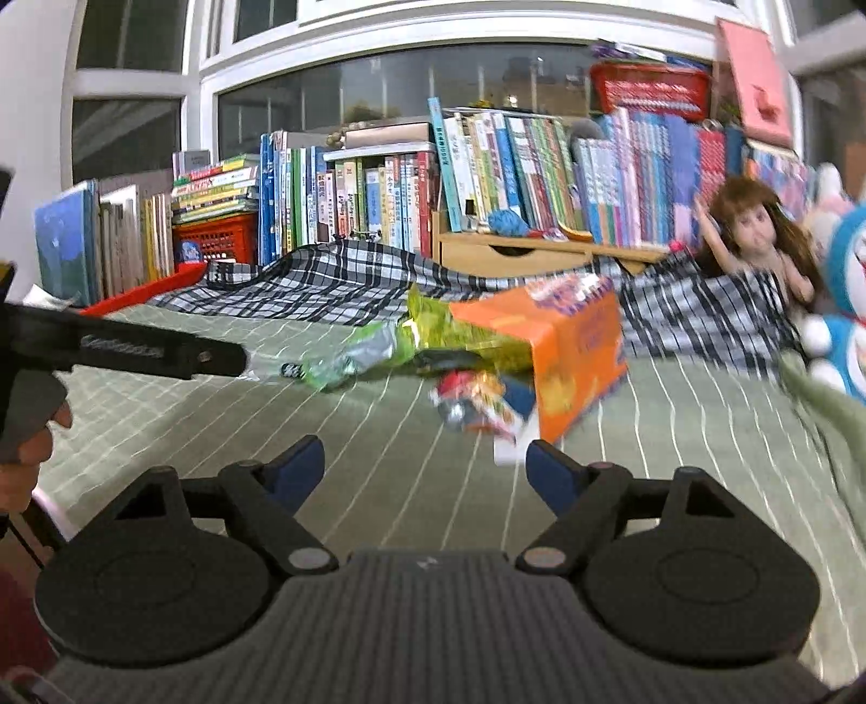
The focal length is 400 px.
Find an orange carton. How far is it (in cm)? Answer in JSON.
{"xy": [566, 316], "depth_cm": 25.1}
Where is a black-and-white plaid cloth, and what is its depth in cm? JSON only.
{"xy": [729, 321], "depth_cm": 43.2}
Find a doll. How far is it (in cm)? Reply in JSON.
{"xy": [753, 235], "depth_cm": 39.7}
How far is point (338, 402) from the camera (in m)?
0.333
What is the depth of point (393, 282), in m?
0.692
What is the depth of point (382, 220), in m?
0.728
